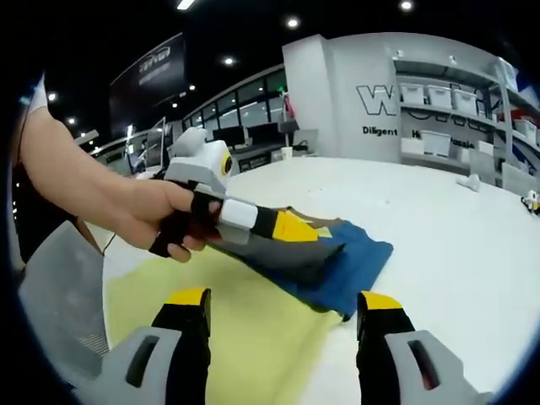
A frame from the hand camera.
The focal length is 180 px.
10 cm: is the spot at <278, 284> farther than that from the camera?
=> yes
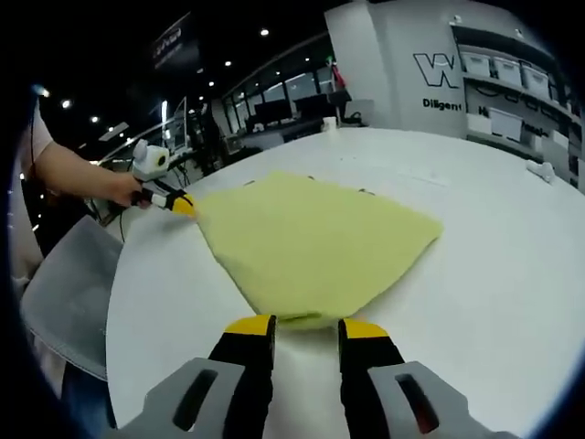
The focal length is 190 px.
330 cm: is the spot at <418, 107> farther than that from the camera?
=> no
